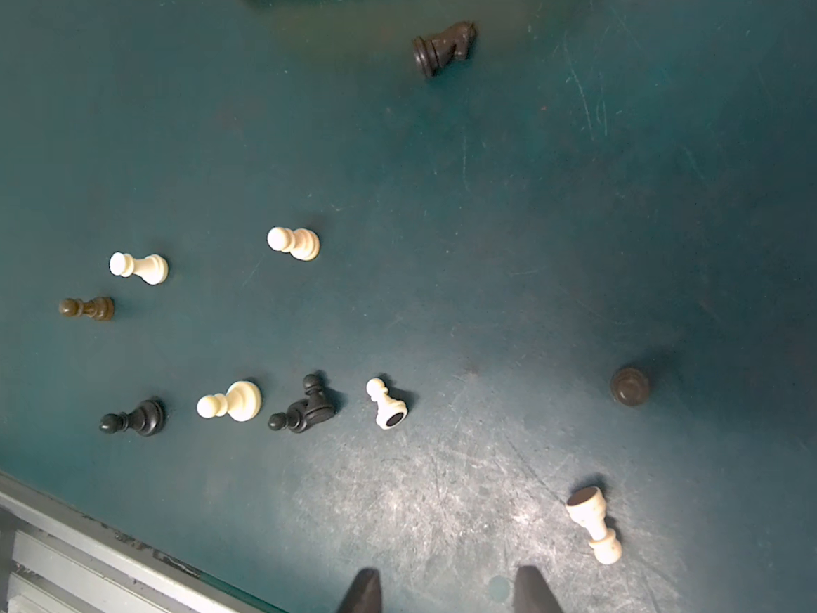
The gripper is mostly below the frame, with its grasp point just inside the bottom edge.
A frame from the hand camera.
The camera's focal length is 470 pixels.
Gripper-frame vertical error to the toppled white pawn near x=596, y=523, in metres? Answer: down 0.070 metres
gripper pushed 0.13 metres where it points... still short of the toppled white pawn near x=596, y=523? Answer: no
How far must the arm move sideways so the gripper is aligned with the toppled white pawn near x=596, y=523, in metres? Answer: right 0.069 metres
